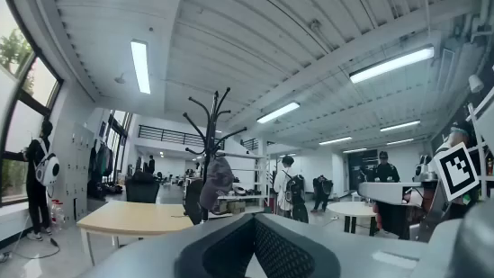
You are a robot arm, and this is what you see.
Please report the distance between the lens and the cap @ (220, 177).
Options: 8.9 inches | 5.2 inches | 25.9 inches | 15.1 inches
25.9 inches

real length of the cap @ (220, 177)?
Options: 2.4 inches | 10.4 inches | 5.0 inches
10.4 inches

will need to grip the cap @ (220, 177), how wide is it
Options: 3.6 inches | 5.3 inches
5.3 inches

